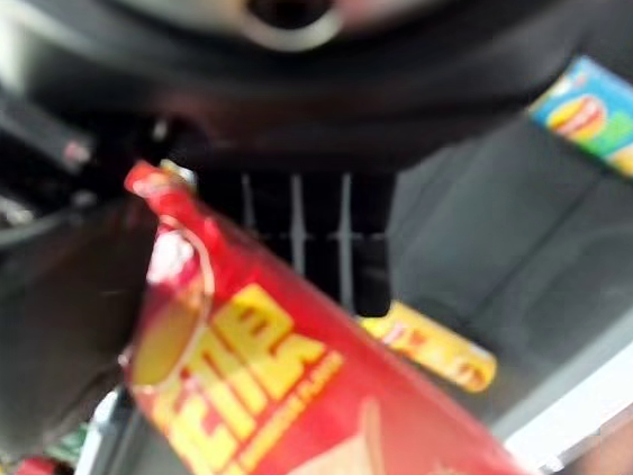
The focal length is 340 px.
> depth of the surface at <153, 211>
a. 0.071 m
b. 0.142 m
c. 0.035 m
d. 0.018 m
a
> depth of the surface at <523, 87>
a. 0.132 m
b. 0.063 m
b
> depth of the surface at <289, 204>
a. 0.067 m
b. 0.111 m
b
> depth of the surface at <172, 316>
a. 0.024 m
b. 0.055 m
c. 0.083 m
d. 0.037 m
c
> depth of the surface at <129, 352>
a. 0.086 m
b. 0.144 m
a
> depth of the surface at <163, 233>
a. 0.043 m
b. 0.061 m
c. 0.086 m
c
